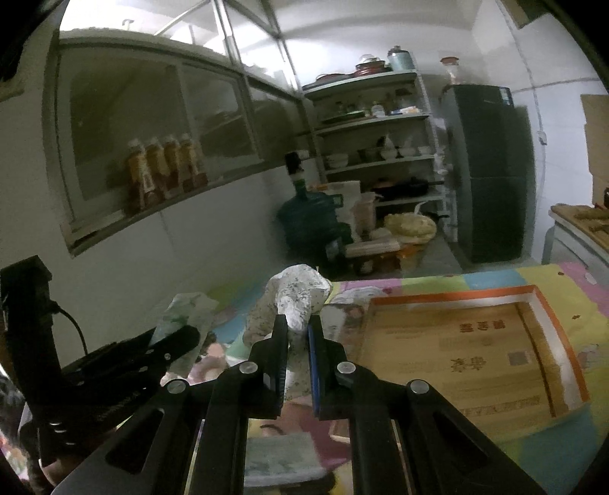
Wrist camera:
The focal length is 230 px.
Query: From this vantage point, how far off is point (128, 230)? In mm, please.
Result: Close to 409 millimetres.
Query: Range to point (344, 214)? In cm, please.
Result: That's 132.2 centimetres.
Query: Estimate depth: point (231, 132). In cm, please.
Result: Roughly 94.5 centimetres.
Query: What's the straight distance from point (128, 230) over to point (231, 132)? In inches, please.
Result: They're about 29.8 inches apart.
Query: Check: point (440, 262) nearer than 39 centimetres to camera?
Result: no
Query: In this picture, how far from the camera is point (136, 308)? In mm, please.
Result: The depth is 410 millimetres.
